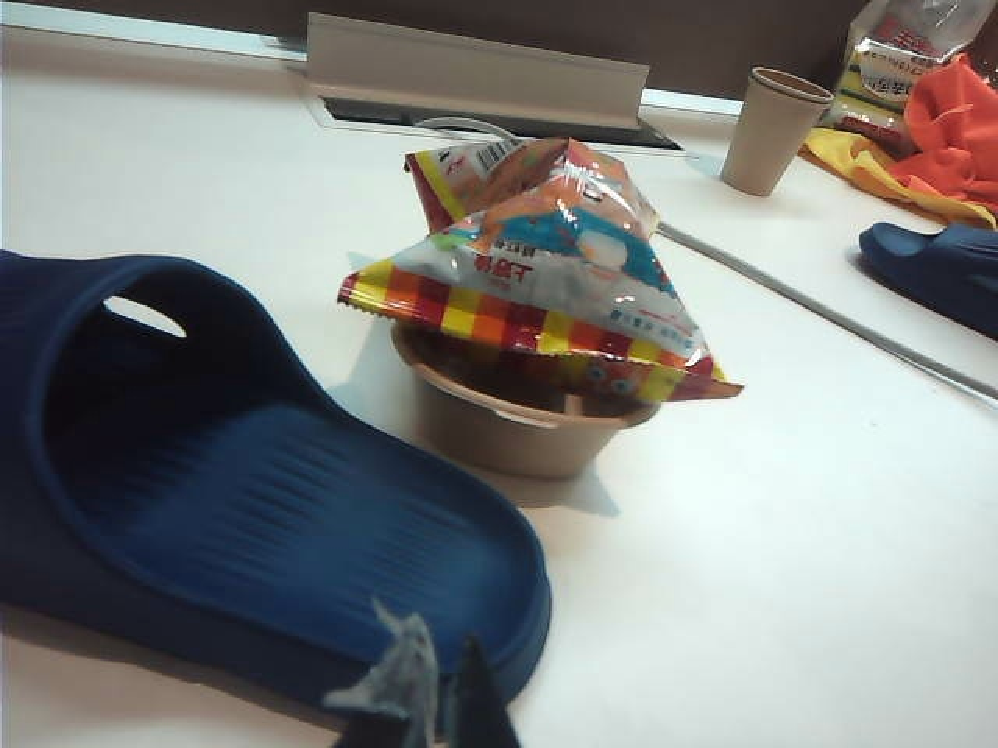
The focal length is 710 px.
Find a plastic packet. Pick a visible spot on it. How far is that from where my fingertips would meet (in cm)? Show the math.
Where the fingertips would meet: pixel (443, 659), depth ≈ 9.5 cm
Plastic packet: pixel (535, 264), depth ≈ 25.0 cm
Ahead = object depth - fingertip depth = 25.0 - 9.5 = 15.5 cm
Right of the fingertips ≈ 1.8 cm
Down from the fingertips ≈ -7.8 cm
Total distance = √(ahead² + right² + down²) = √(15.5² + 1.8² + (-7.8)²) = 17.4 cm
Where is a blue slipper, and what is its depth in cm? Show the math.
Location: (203, 513)
Edge pixels: (199, 662), (300, 363)
Size in the image = √((300 - 199)² + (662 - 363)²) = 316 px
Physical size ≈ 10.5 cm
Depth = focal length × physical size / size in the image = 710 × 10.5 / 316 = 23.6 cm
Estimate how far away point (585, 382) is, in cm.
27.3
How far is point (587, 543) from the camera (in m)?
0.282
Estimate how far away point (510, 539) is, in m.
0.239
